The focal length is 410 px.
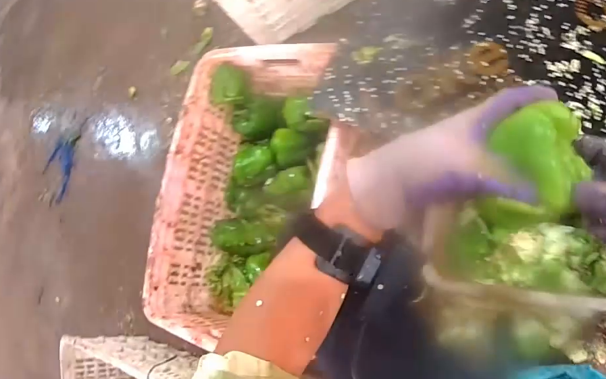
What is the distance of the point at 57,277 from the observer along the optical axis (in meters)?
1.227

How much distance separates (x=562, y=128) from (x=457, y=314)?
582mm

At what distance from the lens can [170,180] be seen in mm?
746

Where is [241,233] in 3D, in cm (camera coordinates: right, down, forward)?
(-12.9, 8.7, 82.5)

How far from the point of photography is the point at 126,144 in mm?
1204

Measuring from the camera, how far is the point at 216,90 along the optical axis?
789 mm

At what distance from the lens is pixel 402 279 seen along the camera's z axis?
1.010 ft

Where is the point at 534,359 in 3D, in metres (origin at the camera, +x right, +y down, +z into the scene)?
(0.419, 0.331, 0.628)

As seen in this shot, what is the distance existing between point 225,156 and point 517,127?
2.342 feet

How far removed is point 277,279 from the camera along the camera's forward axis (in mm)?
270

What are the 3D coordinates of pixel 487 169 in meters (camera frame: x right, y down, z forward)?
(0.121, -0.014, 0.248)

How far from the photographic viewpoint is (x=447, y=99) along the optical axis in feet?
1.660

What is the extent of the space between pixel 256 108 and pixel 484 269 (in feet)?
1.760

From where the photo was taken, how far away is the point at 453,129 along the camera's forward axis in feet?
0.896

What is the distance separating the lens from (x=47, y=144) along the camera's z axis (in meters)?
1.385
